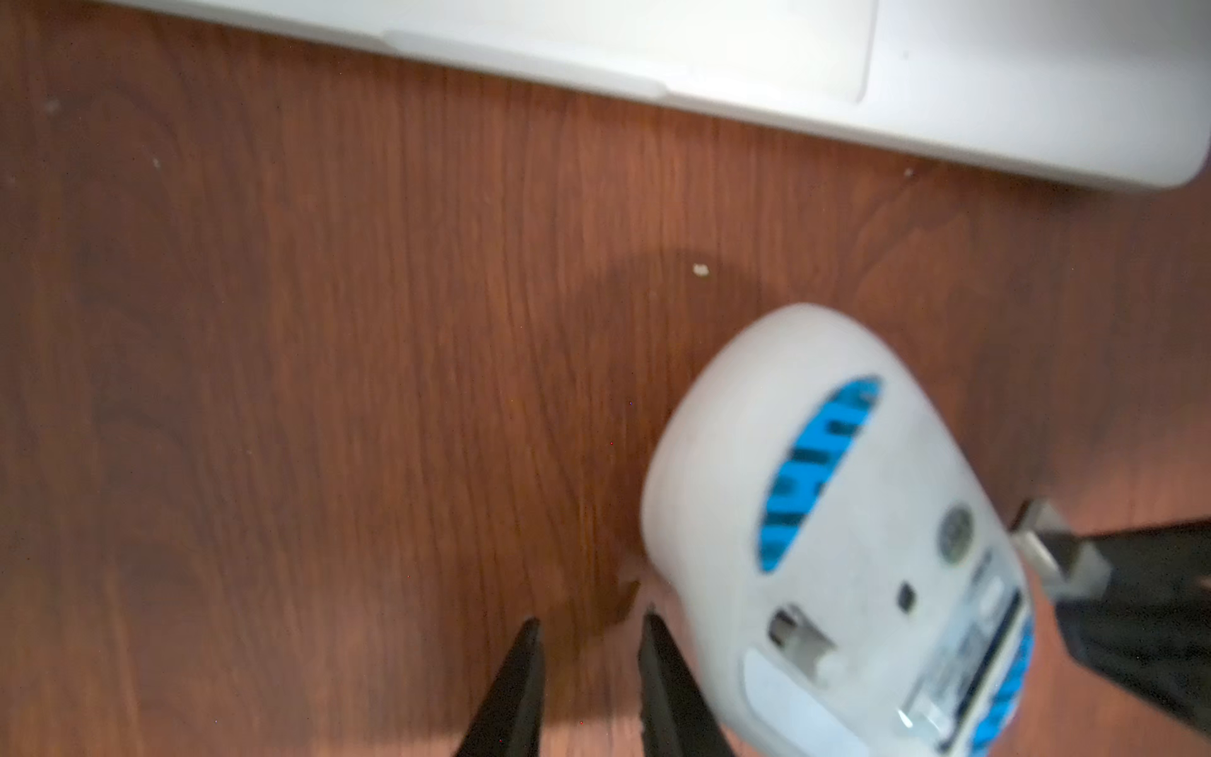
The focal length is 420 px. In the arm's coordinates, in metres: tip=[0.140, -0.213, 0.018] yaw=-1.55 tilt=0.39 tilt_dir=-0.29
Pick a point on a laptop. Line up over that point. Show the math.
Laptop: pixel (1066, 90)
Going straight down, the gripper lands at: (591, 601)
Error right in the image: about 0.105 m
Error up in the image: about 0.113 m
Image right, in the arm's axes = (cos(yaw), sin(yaw)) = (cos(-1.55), sin(-1.55)) = (0.021, -1.000)
Image up, in the arm's axes = (-sin(yaw), cos(yaw)) = (1.000, 0.021)
Move = error right * image right + error up * image up = 0.105 * (0.021, -1.000) + 0.113 * (1.000, 0.021) = (0.115, -0.103) m
Target = tip + move = (0.140, -0.213) + (0.115, -0.103) = (0.255, -0.316) m
Length of the move = sqrt(0.115^2 + (-0.103)^2) = 0.154 m
Lined up to begin with (within 0.02 m)? 0.154 >= 0.02, so no
